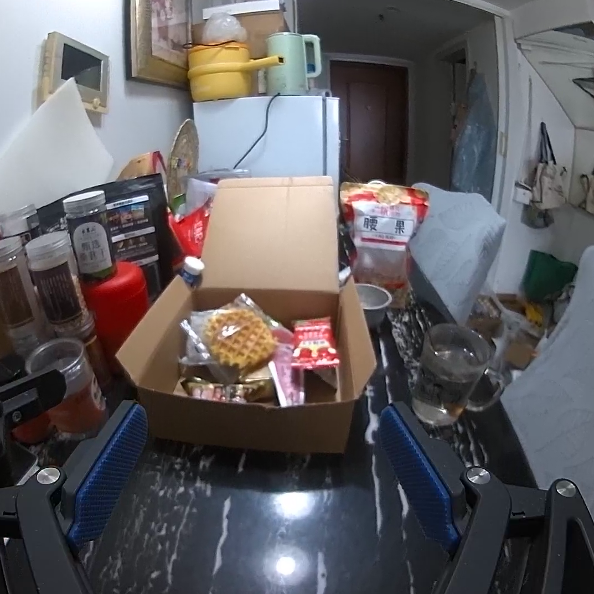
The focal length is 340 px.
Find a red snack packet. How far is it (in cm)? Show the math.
Pixel: (315, 350)
Edges: (294, 345), (335, 341)
Span in the image = √((335 - 294)² + (345 - 341)²) = 41 px
Real span ≈ 5.5 cm
Distance = focal length × real span / span in the image = 340 × 5.5 / 41 = 45.6 cm
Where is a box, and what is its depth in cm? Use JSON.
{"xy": [272, 237], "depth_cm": 57.4}
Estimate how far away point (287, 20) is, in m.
1.23
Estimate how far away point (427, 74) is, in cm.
263.2
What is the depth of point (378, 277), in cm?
62.1
